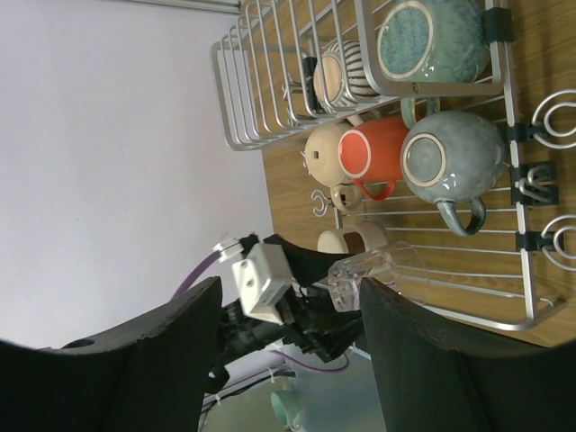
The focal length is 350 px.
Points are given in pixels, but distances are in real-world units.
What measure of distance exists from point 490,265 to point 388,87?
1.024 feet

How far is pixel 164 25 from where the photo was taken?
831 mm

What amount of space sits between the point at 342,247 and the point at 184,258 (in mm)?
527

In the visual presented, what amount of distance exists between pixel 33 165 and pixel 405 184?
736mm

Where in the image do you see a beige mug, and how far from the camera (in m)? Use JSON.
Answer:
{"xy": [322, 144], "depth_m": 0.481}

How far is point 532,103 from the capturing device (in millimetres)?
364

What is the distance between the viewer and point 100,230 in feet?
2.594

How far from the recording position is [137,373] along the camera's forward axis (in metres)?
0.072

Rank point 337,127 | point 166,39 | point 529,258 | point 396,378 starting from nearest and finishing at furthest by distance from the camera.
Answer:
point 396,378 → point 529,258 → point 337,127 → point 166,39

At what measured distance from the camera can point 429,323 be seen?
9.2cm

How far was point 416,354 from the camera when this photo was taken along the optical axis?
85 mm

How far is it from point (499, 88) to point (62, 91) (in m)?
0.811

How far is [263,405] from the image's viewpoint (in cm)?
102.1

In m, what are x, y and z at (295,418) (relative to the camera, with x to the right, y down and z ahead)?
(0.010, 0.566, 0.992)

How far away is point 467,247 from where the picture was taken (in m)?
0.466

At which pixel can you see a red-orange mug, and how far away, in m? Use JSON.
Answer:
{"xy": [373, 148], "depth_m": 0.388}

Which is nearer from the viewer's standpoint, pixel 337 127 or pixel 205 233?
pixel 337 127

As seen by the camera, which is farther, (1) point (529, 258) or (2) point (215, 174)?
(2) point (215, 174)

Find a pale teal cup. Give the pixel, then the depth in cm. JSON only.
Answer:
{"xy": [292, 409], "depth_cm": 98.6}

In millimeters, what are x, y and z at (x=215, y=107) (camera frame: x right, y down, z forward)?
(-197, -287, 905)
